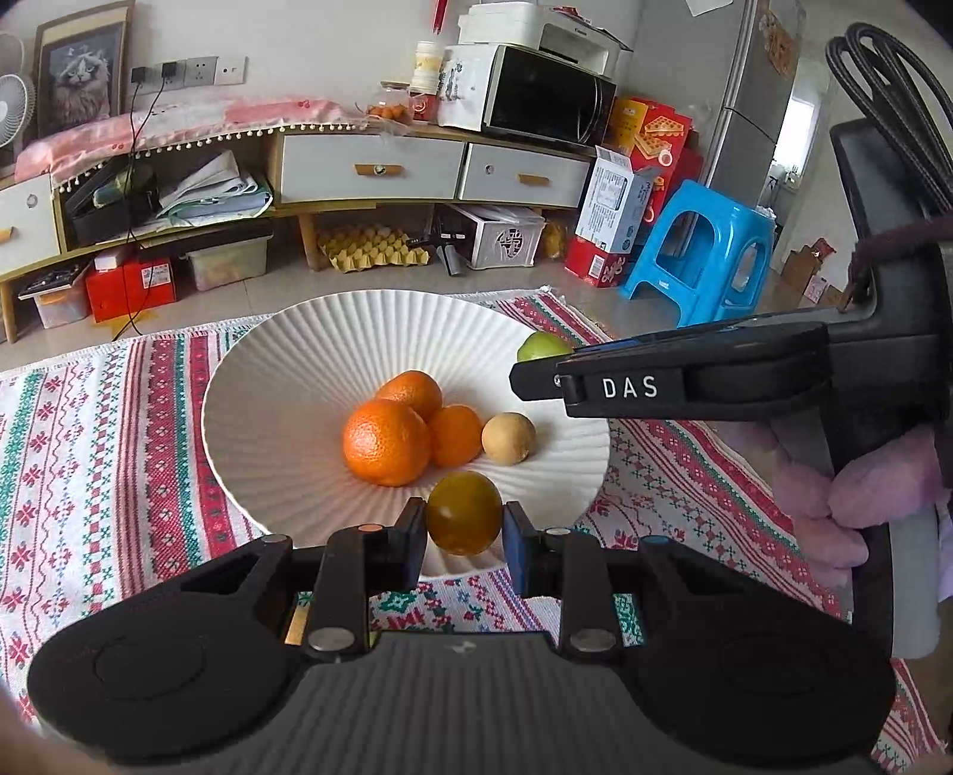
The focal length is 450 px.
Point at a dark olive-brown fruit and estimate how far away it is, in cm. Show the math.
Pixel: (463, 511)
Edges: (464, 471), (464, 556)
Apparent size = 556 - 471 = 85 px
True size ≈ 3.0 cm
Depth = focal length × true size / apparent size = 450 × 3.0 / 85 = 15.9 cm
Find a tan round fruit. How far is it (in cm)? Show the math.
Pixel: (507, 439)
Edges: (480, 439), (536, 439)
Apparent size = 536 - 480 = 56 px
True size ≈ 2.8 cm
Depth = focal length × true size / apparent size = 450 × 2.8 / 56 = 22.5 cm
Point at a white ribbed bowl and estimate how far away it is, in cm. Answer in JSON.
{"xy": [249, 381], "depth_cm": 22.1}
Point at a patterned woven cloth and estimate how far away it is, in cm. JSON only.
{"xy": [106, 429], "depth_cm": 20.1}
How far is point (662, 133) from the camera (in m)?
1.147
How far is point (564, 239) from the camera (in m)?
1.429
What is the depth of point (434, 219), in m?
1.246
